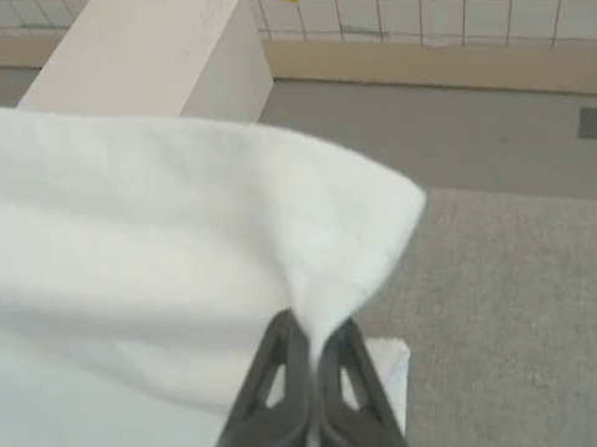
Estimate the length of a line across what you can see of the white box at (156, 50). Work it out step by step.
Physical size ≈ 26.0 cm
Edges: (58, 46), (264, 56)
Apparent size = sqrt((264 - 58)^2 + (56 - 46)^2) = 206 px
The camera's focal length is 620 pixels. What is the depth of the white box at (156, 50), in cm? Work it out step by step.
Depth = focal length * physical size / apparent size = 620 * 26.0 / 206 = 78.3 cm
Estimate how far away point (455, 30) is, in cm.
70.7
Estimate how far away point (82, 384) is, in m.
0.23
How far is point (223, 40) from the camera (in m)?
0.71
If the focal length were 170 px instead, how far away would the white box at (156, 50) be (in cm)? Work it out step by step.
Depth = focal length * physical size / apparent size = 170 * 26.0 / 206 = 21.5 cm
